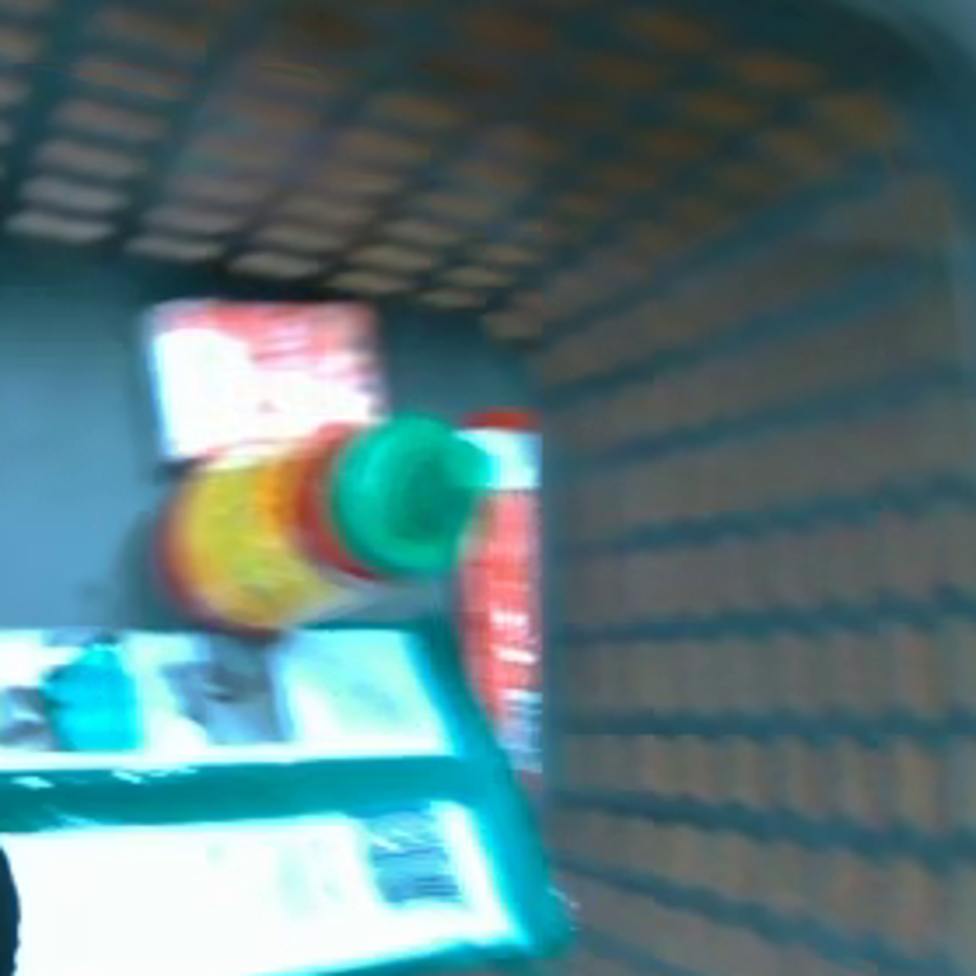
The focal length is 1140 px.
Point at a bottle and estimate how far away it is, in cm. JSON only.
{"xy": [323, 522], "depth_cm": 28.8}
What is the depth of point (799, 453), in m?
0.376
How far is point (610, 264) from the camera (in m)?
0.410
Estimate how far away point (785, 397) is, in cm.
38.1
